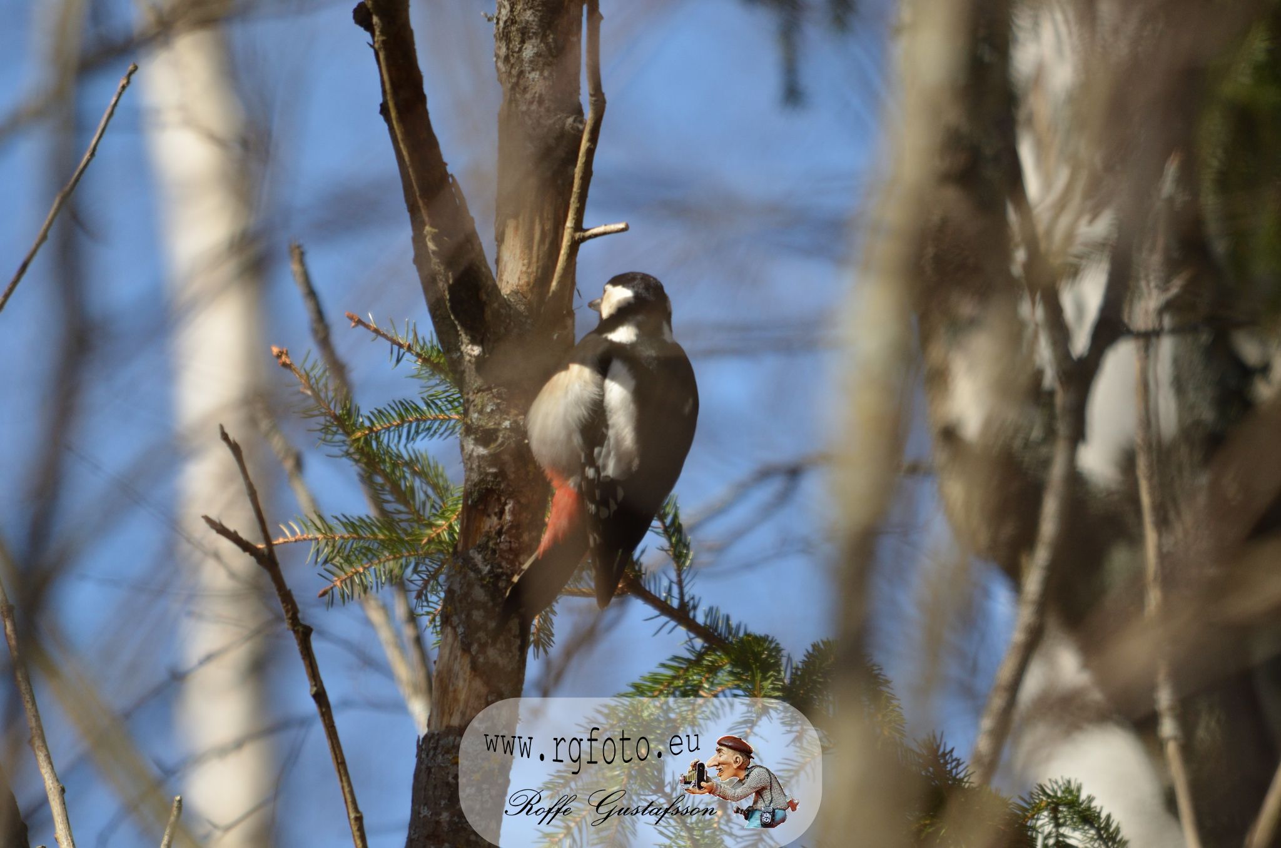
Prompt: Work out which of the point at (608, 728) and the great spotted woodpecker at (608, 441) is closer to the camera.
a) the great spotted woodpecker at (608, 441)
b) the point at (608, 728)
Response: b

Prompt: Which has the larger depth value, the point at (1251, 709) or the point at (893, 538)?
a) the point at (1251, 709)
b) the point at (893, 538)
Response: a

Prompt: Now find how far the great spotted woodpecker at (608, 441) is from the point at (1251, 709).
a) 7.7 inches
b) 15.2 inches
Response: b

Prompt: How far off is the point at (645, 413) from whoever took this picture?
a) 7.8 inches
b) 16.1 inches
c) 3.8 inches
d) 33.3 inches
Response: d

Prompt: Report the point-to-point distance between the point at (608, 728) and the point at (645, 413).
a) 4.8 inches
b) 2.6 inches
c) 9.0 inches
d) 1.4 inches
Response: c

